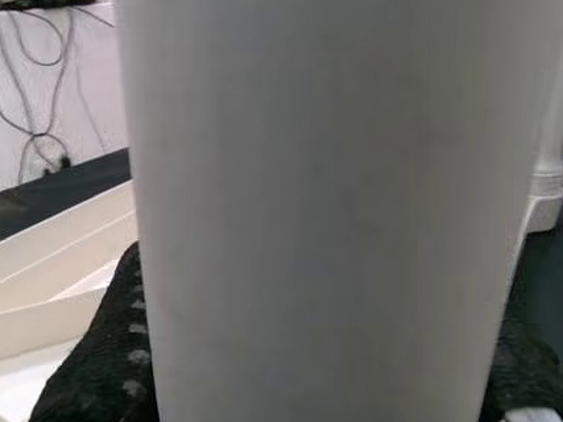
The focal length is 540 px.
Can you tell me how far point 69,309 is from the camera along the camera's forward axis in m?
0.275

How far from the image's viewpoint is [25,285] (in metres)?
0.303

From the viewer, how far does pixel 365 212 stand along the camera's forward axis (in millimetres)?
53

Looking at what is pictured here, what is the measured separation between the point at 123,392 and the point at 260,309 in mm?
18

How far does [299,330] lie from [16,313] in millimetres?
255

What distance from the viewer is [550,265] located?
347 millimetres

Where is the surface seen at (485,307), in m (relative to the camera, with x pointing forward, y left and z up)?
(0.060, -0.022, -0.011)

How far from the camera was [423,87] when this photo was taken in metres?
0.049

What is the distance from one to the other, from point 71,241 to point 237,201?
1.024ft

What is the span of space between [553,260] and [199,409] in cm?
34.6

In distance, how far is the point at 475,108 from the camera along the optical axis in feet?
0.168

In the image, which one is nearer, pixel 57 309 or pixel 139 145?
pixel 139 145

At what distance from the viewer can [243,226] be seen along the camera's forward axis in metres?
0.054

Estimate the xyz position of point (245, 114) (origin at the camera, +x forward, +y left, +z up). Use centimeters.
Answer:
(5.0, 0.3, 0.9)

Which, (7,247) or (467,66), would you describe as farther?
(7,247)

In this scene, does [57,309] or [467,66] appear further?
[57,309]

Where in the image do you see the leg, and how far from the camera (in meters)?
(335,203), 0.052 meters

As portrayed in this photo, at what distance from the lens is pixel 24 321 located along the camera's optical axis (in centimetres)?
26.6
